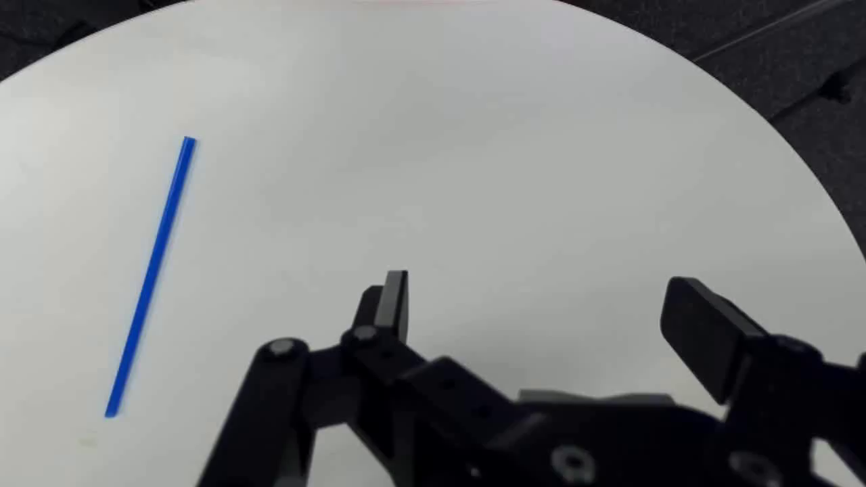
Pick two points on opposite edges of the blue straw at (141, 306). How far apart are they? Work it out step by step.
Actual size ≈ 24.1 cm
Edge pixels: (110, 416), (190, 137)
Size in pixels = √((190 − 110)² + (416 − 137)²) = 290 px
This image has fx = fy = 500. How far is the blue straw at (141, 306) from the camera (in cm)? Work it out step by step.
Distance from the camera = focal length × actual size ÷ size in pixels = 500 × 24.1 ÷ 290 = 41.6 cm
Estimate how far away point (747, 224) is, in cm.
52.1
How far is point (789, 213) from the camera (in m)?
0.531
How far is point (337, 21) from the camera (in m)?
0.422
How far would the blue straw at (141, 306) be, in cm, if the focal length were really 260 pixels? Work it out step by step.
Distance from the camera = focal length × actual size ÷ size in pixels = 260 × 24.1 ÷ 290 = 21.6 cm
